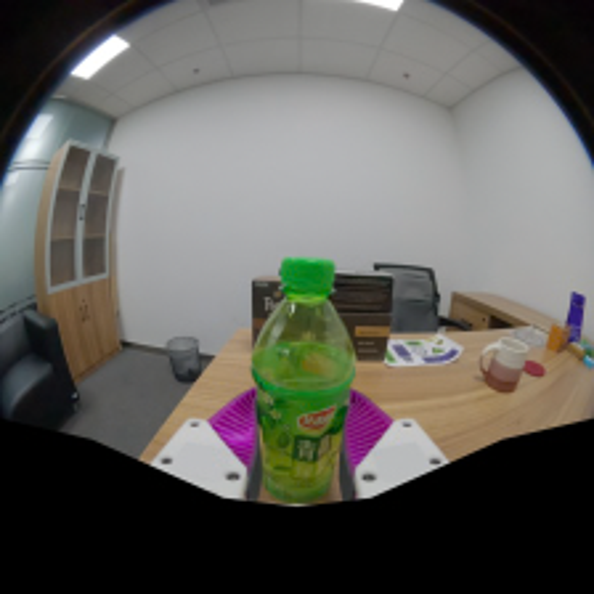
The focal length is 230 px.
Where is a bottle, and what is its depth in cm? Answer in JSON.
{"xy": [303, 385], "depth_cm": 9.1}
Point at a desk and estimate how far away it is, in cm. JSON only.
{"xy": [478, 404], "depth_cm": 24.2}
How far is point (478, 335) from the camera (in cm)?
53.0
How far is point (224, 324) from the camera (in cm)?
177.6
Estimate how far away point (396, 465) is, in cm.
6.1
